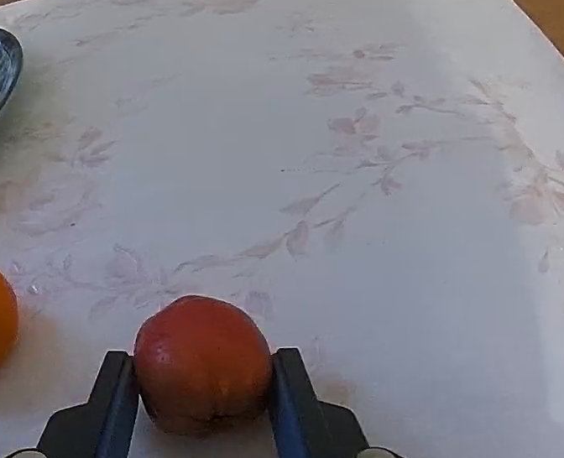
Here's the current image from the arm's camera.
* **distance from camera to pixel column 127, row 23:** 26 cm.
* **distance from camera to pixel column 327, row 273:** 15 cm.
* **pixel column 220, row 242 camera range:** 16 cm.
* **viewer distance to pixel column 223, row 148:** 18 cm.
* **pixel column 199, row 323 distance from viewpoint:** 11 cm.
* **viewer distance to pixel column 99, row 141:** 19 cm.
